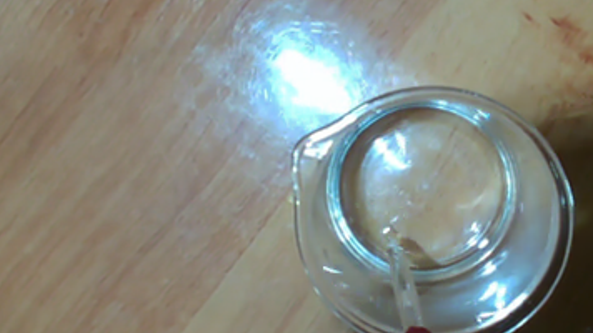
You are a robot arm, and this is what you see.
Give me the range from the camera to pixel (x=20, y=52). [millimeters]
roughly 341 mm
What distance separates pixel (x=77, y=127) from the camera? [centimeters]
roughly 33.9 cm
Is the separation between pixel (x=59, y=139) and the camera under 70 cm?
yes
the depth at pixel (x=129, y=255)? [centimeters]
roughly 34.0 cm
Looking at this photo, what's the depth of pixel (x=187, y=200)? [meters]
roughly 0.335 m
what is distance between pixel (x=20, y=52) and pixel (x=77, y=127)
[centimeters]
roughly 4.2 cm
